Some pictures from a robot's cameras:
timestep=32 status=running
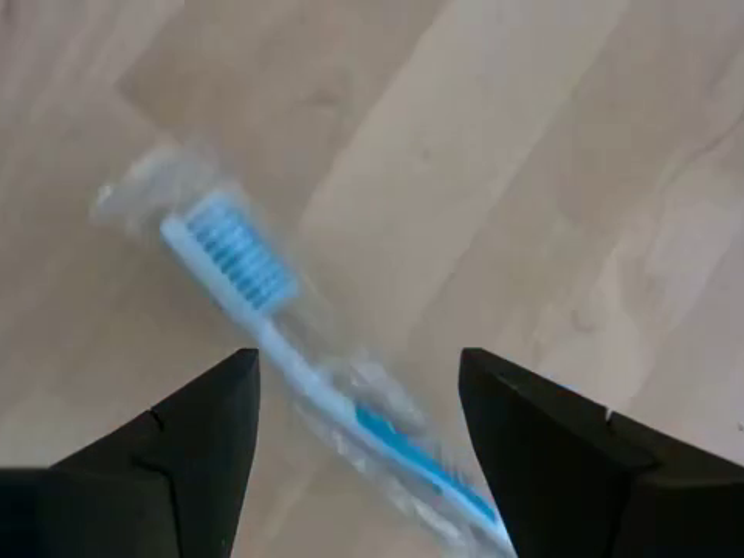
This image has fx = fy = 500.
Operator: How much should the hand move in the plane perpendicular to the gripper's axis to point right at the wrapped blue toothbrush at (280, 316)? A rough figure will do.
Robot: Left by 2 cm and up by 0 cm.
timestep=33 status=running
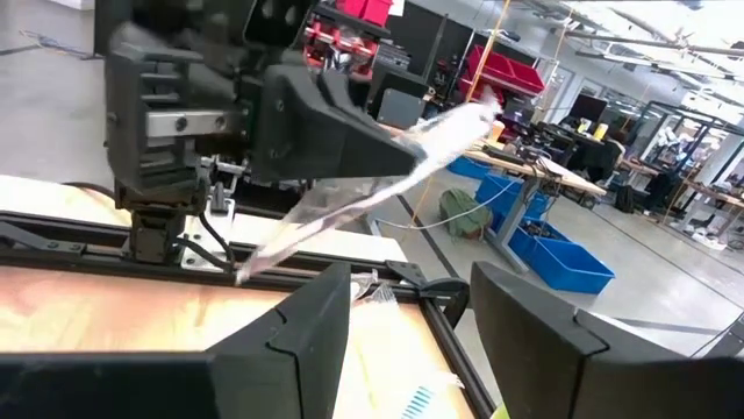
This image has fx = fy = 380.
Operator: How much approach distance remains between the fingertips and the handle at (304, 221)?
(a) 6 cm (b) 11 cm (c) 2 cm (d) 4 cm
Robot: b
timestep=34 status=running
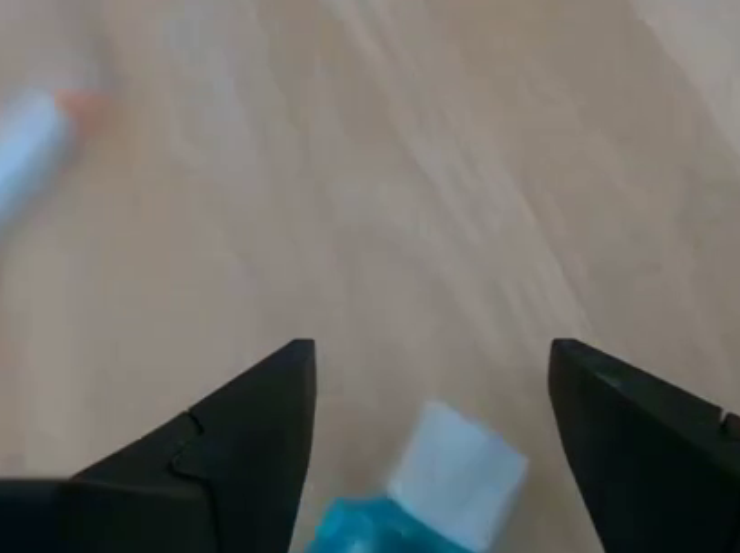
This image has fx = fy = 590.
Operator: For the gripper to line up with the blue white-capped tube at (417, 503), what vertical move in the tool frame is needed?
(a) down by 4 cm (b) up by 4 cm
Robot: a
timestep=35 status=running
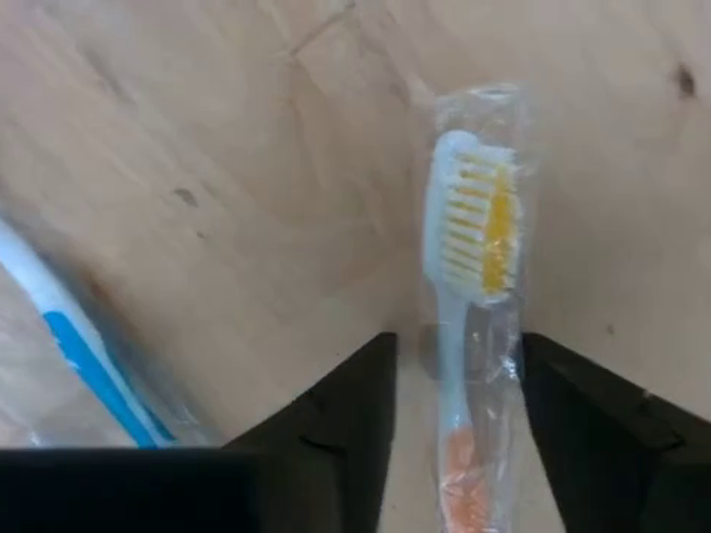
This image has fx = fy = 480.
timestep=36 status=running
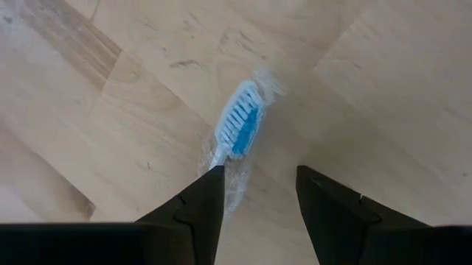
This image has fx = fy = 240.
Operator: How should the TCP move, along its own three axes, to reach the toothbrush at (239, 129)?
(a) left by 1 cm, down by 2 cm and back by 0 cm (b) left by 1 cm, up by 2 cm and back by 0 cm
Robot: b
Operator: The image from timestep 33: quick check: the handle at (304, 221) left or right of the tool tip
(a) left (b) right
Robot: a
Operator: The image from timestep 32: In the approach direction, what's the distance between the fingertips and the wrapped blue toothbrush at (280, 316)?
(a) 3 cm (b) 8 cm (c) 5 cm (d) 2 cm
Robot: d
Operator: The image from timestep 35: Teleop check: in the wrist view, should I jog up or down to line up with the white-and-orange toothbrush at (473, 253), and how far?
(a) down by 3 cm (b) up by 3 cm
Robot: b
